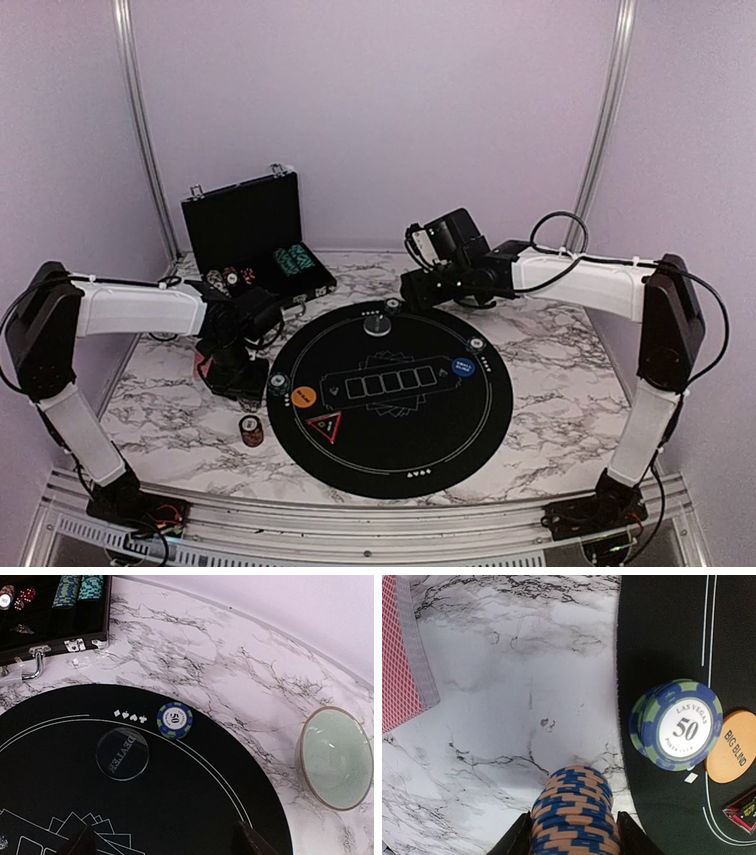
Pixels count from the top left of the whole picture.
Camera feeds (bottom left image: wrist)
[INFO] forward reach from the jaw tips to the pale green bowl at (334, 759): 0.127 m
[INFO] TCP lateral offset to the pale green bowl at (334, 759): Right by 0.219 m
